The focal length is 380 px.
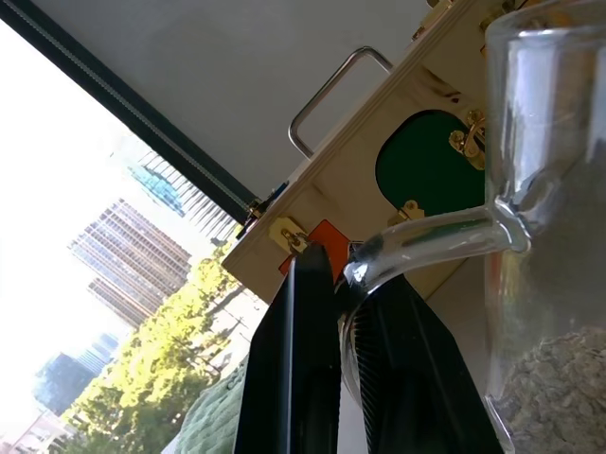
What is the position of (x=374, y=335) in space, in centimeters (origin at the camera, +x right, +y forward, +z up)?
(1.3, 6.8, -1.9)

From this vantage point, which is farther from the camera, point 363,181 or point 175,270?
point 175,270

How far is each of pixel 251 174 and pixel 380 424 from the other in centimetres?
56.5

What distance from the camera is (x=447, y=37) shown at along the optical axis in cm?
22.4

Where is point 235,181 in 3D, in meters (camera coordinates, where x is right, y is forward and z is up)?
(-0.111, 0.602, 0.081)

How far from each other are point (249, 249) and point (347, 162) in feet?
0.282

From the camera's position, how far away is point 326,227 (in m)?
0.244

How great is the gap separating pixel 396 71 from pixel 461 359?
0.673ft

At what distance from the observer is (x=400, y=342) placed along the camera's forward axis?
64 millimetres

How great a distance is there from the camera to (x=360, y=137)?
0.234 meters

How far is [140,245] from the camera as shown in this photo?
1151mm

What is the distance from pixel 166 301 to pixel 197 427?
911 mm

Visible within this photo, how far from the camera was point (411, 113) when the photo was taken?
0.768ft

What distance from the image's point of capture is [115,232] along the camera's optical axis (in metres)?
1.131

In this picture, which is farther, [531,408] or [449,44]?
[449,44]

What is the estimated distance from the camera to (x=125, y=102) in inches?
22.01

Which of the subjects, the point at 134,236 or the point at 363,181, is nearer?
the point at 363,181

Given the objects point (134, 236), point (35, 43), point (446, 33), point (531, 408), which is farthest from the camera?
point (134, 236)

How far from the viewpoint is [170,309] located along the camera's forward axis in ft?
3.851

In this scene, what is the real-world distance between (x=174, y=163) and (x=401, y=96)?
0.444 meters

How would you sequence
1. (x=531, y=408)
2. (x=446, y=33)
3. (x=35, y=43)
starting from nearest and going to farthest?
1. (x=531, y=408)
2. (x=446, y=33)
3. (x=35, y=43)

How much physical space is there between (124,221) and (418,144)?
3.581 ft

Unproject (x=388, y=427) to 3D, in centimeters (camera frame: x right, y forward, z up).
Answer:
(1.5, 6.4, -3.4)
